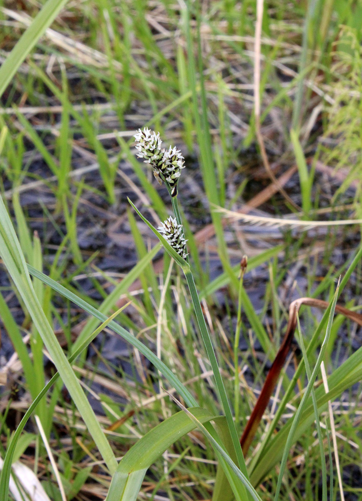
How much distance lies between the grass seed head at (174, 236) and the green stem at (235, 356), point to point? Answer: Around 13.4 cm.
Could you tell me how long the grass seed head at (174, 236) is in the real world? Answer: About 1.4 cm, I think.
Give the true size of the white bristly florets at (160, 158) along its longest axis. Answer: I'd say 2.4 cm.
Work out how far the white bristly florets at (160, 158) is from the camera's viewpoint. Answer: Depth: 21.3 cm.
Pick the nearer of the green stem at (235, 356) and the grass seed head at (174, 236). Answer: That would be the grass seed head.
